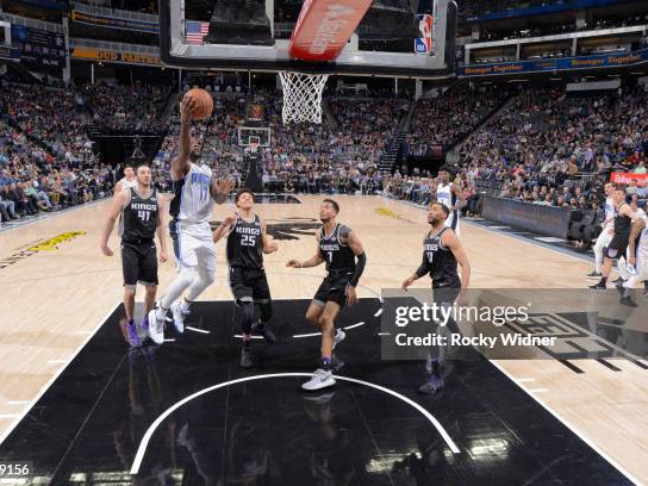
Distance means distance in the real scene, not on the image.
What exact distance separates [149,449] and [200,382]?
123cm

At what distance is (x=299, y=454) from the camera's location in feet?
12.8

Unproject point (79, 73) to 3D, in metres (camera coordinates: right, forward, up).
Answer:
(-18.20, 41.36, 12.62)

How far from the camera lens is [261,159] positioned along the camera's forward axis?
3158 centimetres

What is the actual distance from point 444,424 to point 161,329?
323 centimetres

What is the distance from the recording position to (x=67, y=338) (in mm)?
6386

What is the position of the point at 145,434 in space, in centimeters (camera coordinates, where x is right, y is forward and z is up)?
(-133, 415, -142)

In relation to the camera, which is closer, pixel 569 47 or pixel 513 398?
pixel 513 398

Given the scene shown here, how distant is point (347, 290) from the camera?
5.07 m

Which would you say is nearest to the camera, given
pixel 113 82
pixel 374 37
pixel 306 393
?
pixel 306 393

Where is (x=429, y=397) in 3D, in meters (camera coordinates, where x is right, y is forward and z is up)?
(0.92, 4.90, -1.35)

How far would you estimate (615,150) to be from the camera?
24.6 metres

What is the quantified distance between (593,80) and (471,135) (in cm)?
834

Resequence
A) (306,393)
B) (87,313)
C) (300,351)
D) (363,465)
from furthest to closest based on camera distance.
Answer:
(87,313)
(300,351)
(306,393)
(363,465)

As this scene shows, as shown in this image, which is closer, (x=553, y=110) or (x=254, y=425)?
(x=254, y=425)

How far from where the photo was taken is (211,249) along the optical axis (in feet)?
19.4

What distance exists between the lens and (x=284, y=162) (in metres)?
31.7

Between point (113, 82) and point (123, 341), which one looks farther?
point (113, 82)

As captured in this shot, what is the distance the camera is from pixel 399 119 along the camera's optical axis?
39710mm

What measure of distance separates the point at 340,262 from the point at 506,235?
11.4 metres

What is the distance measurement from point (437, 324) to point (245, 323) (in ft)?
6.19

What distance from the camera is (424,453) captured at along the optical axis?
3952 mm

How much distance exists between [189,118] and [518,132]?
31.0 m
